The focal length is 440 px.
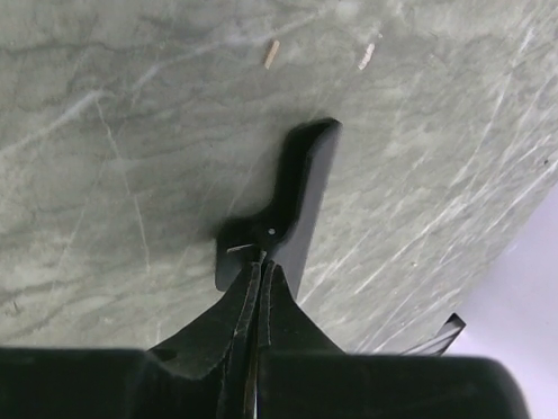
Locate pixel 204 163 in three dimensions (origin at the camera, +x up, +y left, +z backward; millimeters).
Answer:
(14, 23, -133)

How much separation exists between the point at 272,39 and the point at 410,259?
0.632 ft

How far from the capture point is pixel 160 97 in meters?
0.11

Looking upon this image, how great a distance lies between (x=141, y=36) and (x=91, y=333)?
10.7 centimetres

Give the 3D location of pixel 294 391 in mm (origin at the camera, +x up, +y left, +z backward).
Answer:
(-13, -1, -32)

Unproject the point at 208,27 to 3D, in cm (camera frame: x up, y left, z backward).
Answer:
(4.4, 1.7, -10.7)

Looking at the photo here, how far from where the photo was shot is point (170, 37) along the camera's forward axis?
0.338 ft

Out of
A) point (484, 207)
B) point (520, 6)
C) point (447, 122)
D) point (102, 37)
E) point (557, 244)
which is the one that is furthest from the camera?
point (557, 244)

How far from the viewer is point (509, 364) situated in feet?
1.43

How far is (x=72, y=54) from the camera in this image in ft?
0.31

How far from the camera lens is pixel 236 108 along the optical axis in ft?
0.42

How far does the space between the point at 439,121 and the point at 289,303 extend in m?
0.12

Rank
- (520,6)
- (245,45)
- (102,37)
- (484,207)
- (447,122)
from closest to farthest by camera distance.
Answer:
(102,37) → (245,45) → (520,6) → (447,122) → (484,207)

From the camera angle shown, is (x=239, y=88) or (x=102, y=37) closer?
(x=102, y=37)

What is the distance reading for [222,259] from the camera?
163 millimetres

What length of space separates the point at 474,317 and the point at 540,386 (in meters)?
0.09

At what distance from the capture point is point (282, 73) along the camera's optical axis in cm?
12.8

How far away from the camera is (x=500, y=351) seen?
44.3 centimetres

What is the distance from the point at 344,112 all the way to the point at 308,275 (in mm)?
91

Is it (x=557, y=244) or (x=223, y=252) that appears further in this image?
(x=557, y=244)

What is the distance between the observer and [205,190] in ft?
0.46

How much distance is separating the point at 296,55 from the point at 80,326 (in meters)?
0.11

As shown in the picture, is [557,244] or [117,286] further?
[557,244]
